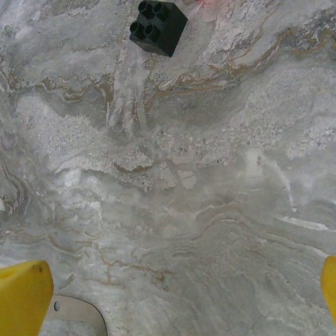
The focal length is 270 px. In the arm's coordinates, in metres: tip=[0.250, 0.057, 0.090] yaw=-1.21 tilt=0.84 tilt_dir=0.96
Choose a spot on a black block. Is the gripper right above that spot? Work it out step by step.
Black block: pixel (158, 25)
Where the gripper would land: (257, 253)
Offset right in the picture ≈ -0.051 m
Offset up in the picture ≈ 0.158 m
Picture right, in the arm's axes = (cos(yaw), sin(yaw)) = (cos(-1.21), sin(-1.21)) = (0.353, -0.936)
Picture up, in the arm's axes = (-sin(yaw), cos(yaw)) = (0.936, 0.353)
Move = offset right × picture right + offset up × picture up = -0.051 × (0.353, -0.936) + 0.158 × (0.936, 0.353) = (0.130, 0.104) m
New position = tip + move = (0.250, 0.057) + (0.130, 0.104) = (0.380, 0.161) m
Distance to move = √(0.130² + 0.104²) = 0.166 m
Lined up (within 0.02 m)? 0.166 ≥ 0.02, so no
